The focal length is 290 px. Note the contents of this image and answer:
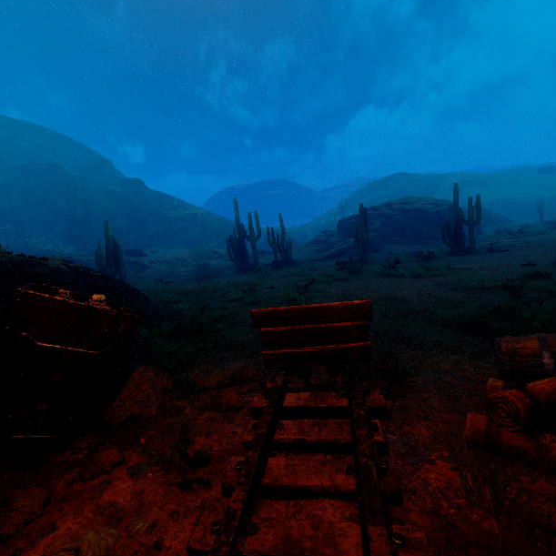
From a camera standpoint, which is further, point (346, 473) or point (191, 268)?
point (191, 268)

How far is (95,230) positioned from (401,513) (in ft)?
169

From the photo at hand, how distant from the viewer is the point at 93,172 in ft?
204

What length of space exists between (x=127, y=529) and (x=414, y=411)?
2279 mm

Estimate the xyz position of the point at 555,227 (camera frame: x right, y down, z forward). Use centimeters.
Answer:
(2320, -425, 2454)

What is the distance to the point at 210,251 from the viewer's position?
36.5 metres

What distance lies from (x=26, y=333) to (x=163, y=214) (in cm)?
5537

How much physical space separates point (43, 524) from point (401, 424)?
8.25 feet

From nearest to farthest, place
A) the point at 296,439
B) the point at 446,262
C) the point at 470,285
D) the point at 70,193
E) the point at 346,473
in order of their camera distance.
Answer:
the point at 346,473 < the point at 296,439 < the point at 470,285 < the point at 446,262 < the point at 70,193

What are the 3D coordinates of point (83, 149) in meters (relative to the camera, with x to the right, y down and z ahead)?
(-51.80, -34.09, 77.09)

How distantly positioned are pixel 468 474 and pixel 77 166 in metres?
86.6

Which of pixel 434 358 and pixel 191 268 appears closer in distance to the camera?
pixel 434 358

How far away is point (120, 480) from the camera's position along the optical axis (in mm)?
2000

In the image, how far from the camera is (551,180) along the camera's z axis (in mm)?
73538

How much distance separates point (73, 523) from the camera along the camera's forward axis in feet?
5.39

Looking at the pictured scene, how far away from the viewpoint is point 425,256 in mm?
14836

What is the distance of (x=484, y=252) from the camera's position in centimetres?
1546

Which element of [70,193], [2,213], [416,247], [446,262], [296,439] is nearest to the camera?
[296,439]

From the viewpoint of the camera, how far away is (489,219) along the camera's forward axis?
129ft

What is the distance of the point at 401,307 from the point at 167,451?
247 inches

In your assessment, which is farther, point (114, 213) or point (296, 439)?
point (114, 213)

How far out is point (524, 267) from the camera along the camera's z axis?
33.7ft

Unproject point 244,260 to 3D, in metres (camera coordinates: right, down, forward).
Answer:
(-2.64, -1.35, 22.78)
